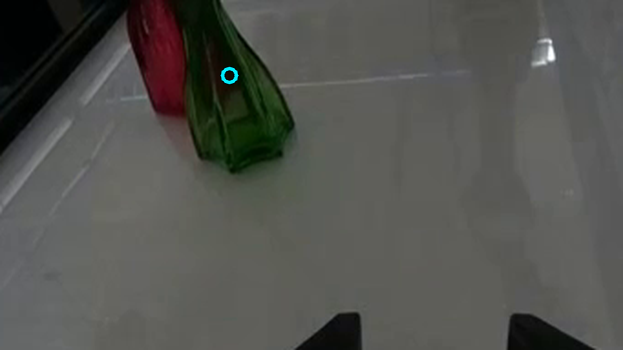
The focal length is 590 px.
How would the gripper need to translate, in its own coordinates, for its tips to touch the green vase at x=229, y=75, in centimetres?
left: 10 / up: 3 / forward: 25

